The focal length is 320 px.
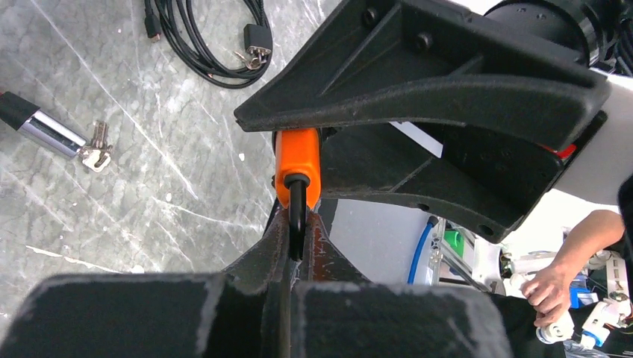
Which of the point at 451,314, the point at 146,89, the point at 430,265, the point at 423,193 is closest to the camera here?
the point at 451,314

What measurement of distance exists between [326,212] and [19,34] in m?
0.41

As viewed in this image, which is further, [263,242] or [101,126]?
[101,126]

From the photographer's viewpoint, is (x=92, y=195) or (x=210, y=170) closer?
(x=92, y=195)

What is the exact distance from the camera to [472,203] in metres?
0.15

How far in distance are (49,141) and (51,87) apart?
0.05 meters

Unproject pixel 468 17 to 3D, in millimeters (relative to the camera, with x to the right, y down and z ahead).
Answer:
(53, -56, 110)

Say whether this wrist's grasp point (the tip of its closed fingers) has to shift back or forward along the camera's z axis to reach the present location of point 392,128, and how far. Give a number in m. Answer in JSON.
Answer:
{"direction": "forward", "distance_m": 0.037}

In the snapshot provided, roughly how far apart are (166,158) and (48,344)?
1.118 ft

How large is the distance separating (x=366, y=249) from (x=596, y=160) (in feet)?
1.63

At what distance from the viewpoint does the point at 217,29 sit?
1.314ft

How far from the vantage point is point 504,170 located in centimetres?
14.2

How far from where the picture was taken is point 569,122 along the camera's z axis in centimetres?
9.1

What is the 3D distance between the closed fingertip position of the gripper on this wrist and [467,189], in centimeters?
8.3

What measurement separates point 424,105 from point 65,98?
1.019ft

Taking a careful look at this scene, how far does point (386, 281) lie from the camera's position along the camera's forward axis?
0.64m

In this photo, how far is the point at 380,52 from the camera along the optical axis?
13.0 centimetres

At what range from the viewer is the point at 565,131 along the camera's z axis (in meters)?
0.09

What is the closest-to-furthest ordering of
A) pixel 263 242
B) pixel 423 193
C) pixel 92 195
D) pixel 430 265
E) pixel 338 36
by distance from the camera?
pixel 263 242 < pixel 338 36 < pixel 423 193 < pixel 92 195 < pixel 430 265

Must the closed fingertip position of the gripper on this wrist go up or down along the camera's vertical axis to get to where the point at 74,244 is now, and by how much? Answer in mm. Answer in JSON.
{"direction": "down", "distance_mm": 37}

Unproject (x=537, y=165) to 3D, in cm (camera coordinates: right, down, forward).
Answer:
(8.9, -0.6, 12.7)

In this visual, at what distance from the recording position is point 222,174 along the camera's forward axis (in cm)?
39.0

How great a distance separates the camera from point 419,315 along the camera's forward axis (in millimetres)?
32

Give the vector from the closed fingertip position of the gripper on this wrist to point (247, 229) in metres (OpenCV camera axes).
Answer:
(-0.081, 0.044, 0.261)

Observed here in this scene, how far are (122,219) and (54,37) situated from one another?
6.68 inches

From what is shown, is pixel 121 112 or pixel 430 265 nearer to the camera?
pixel 121 112

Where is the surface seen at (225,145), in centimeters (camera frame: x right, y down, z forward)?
(-11.1, -4.3, 39.5)
